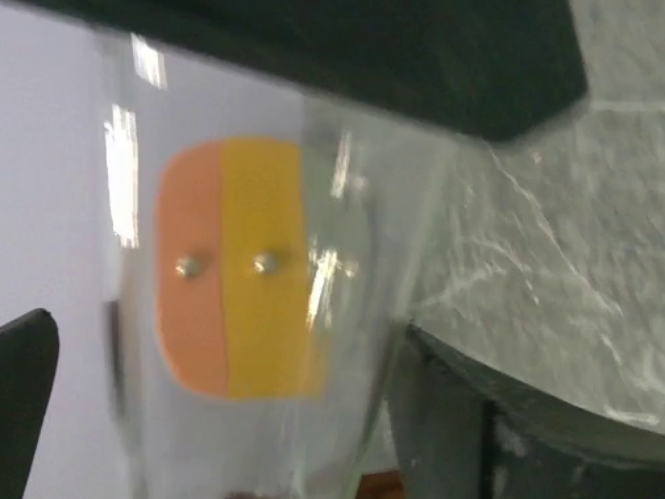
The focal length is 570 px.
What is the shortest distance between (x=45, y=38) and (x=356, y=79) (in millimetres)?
681

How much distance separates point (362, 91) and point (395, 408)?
3.73 inches

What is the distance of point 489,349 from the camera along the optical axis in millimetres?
441

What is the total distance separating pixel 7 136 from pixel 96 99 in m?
0.109

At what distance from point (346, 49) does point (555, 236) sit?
355 millimetres

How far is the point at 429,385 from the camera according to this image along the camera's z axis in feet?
0.383

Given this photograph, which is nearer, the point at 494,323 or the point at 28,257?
the point at 494,323

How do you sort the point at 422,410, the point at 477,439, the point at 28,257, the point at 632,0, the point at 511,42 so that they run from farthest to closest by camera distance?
the point at 28,257 > the point at 632,0 > the point at 422,410 > the point at 477,439 > the point at 511,42

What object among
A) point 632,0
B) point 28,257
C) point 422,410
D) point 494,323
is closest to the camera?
point 422,410

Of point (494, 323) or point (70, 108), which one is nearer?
point (494, 323)

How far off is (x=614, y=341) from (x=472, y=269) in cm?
12.4

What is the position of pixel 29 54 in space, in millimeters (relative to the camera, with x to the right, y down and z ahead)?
(-345, -224, 604)

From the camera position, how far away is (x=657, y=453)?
0.237ft

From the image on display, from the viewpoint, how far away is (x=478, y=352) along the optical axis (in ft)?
1.478

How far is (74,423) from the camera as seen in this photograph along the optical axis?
57.2 cm

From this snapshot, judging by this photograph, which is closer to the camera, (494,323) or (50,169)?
(494,323)

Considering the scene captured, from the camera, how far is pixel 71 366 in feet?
1.898

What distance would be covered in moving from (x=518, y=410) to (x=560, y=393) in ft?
1.052

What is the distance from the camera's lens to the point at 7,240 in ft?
1.865

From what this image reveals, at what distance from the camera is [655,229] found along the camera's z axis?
33.1 cm

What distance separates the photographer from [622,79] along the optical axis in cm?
34.8

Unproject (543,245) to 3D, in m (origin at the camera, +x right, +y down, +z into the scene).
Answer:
(0.135, -0.002, 0.398)

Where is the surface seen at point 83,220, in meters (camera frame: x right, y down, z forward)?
(-0.279, -0.033, 0.605)
